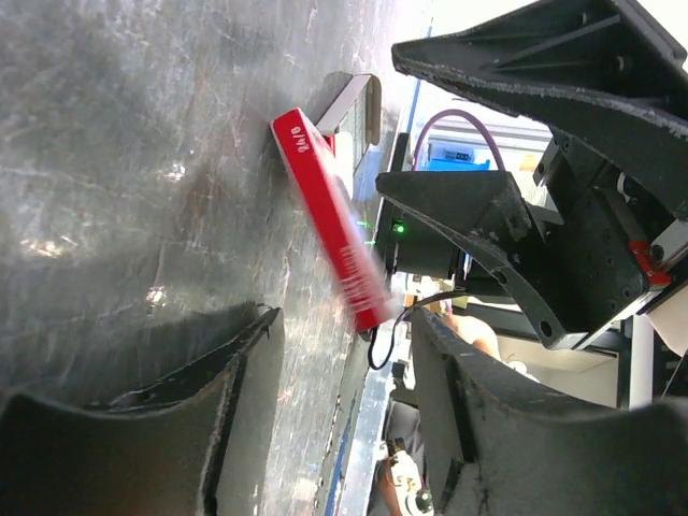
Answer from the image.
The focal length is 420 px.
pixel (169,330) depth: 9.6 centimetres
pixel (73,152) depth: 6.4 centimetres
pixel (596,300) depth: 17.8 centimetres
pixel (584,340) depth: 18.6 centimetres
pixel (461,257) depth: 37.7 centimetres
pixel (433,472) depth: 9.9 centimetres
